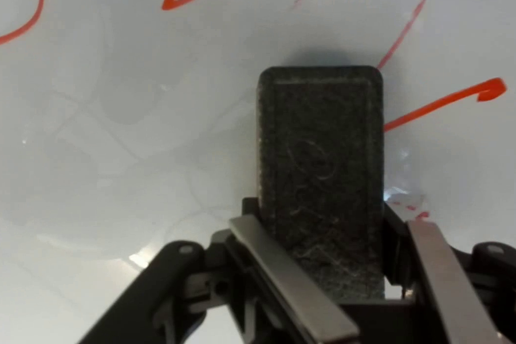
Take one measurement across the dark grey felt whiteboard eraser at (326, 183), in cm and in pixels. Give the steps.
Actual size ≈ 4.8 cm
Endpoints: (258, 184), (383, 183)
Size in pixels = √((383 − 258)² + (184 − 183)²) = 125 px
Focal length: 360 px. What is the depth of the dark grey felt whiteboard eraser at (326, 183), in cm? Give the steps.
Distance = focal length × actual size ÷ size in pixels = 360 × 4.8 ÷ 125 = 13.8 cm
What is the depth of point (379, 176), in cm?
13.9
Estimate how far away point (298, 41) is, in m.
0.171
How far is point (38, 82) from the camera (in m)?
0.193
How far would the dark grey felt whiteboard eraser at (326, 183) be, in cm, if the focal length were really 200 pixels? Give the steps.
Distance = focal length × actual size ÷ size in pixels = 200 × 4.8 ÷ 125 = 7.7 cm
